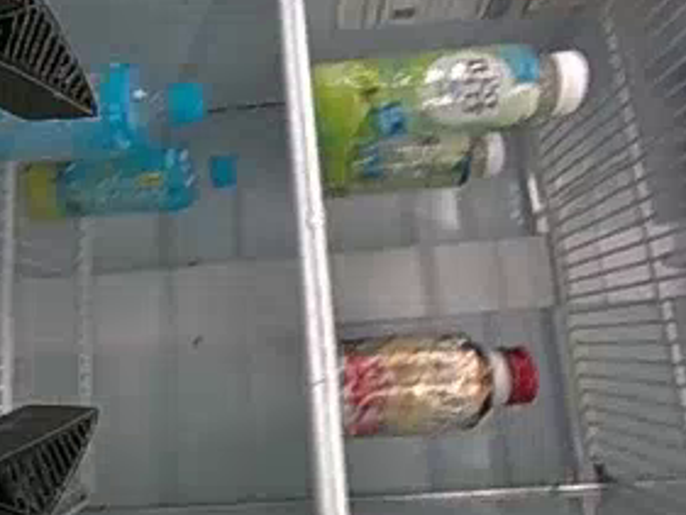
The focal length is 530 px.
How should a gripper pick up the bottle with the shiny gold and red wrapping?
Close the fingers gently around the middle of its body so that it isn't crushed.
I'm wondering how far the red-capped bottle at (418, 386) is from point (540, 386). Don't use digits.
Thirty-six centimetres
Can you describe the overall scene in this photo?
Several drink bottles lie on their sides in what looks like a grey container with wire-grid sides, split by a pale metal bar. Dark ridged gripper fingers show at the left edge of the view.
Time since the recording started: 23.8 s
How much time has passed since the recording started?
23.8 seconds
